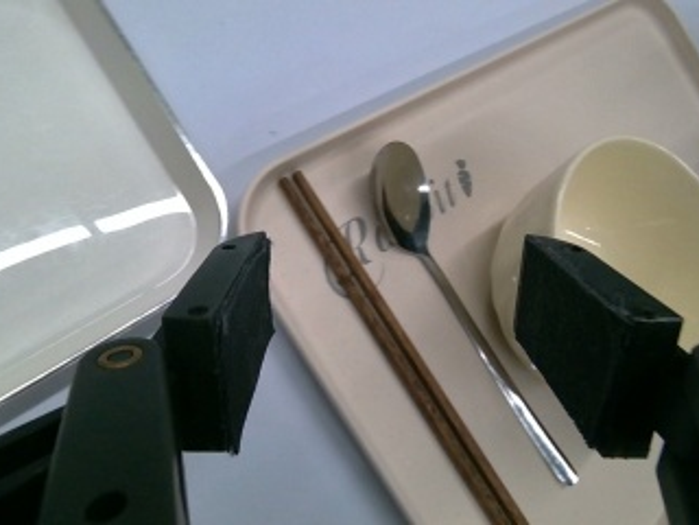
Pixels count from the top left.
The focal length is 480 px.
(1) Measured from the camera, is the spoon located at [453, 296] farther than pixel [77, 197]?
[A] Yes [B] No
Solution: [A]
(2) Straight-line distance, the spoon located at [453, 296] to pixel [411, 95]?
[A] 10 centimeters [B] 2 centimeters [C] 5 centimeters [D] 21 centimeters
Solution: [A]
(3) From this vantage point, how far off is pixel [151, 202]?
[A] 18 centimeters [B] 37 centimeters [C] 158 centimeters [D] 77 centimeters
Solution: [A]
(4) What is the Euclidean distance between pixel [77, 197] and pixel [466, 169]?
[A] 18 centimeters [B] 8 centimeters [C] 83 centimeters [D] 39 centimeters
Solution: [A]
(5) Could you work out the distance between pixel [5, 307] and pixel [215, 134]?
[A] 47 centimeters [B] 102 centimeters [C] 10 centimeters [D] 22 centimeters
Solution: [C]
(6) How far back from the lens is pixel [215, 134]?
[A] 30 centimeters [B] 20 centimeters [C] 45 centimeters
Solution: [B]
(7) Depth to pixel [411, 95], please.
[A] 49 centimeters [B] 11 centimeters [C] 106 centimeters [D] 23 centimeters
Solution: [D]
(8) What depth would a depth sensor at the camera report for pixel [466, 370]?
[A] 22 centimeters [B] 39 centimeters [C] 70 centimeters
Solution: [A]
